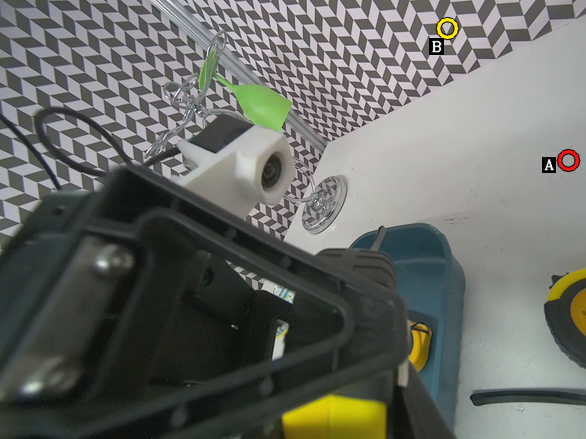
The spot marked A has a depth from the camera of 218 millimeters.
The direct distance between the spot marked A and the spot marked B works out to 286 millimeters.
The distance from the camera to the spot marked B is 380 millimeters.
